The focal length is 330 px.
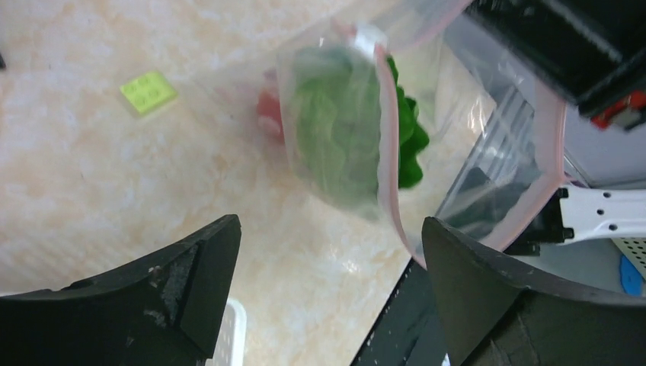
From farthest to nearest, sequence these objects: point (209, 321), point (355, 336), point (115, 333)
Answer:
point (355, 336) > point (209, 321) > point (115, 333)

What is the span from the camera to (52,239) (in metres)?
0.302

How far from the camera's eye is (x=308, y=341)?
1.259 feet

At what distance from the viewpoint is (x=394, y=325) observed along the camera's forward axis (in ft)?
1.419

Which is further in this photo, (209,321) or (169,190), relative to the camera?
(169,190)

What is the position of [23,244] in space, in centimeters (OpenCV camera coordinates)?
(-27.4, 5.5, 29.3)

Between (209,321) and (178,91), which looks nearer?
(209,321)

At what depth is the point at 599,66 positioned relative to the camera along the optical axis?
142mm

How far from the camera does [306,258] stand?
1.317 ft

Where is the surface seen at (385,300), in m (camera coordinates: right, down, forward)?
(0.076, 0.156, 0.436)

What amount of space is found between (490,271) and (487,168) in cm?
53.0

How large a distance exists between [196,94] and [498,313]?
0.383 m

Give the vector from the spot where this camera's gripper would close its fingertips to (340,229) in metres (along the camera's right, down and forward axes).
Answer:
(0.016, 0.041, 0.279)

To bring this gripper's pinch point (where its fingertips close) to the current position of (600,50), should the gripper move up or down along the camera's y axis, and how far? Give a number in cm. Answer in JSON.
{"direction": "up", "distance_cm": 7.6}

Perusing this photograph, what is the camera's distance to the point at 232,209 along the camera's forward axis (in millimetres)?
375

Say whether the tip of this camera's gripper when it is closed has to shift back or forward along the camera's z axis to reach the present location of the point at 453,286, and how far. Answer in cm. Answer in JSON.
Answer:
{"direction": "back", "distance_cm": 4.3}

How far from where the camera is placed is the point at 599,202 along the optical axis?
1.177ft

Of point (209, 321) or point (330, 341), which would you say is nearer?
point (209, 321)

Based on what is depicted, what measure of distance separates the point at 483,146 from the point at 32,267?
0.616 meters

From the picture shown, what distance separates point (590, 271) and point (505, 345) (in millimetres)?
737

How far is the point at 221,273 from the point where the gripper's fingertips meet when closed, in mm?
50

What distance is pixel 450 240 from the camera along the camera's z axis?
0.111 m

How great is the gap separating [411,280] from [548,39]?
36.9 centimetres

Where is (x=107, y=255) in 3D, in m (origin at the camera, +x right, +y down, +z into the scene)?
(-0.215, 0.070, 0.317)

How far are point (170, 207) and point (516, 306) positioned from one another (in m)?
0.347

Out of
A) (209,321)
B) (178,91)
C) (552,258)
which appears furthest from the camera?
(552,258)

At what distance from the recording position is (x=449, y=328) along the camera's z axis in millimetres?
111
